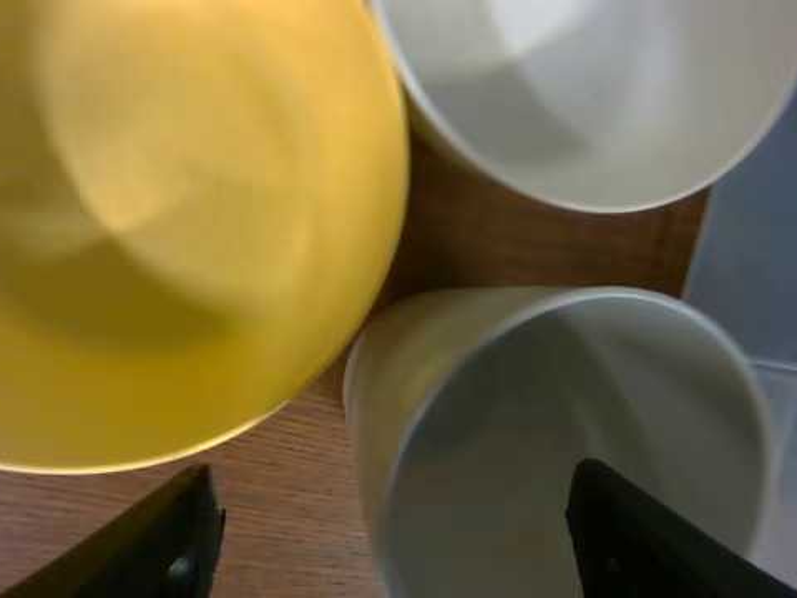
[request] Are you pointing at the yellow bowl at pixel (138,158) closely enough that the miss is under 40mm? Reply YES or NO.
[reply] NO
[request] From what the wrist cam shows, up or down to be dead-on the white bowl at pixel (603,100)?
[reply] Head up to aim at the white bowl at pixel (603,100).
[request] Ignoring left-right and up-down, how far ahead of the fingers along the approach axis is the white bowl at pixel (603,100) in millimeters? A rough figure will do.
[reply] Around 112mm forward.
[request] How far in the gripper's pointing direction does the yellow bowl at pixel (138,158) lie beyond the fingertips in millimeters? A rough figure will do.
[reply] Around 69mm to go.
[request] Where does the white bowl at pixel (603,100) sit, left or right, with respect to the gripper?
[reply] Hmm, right.
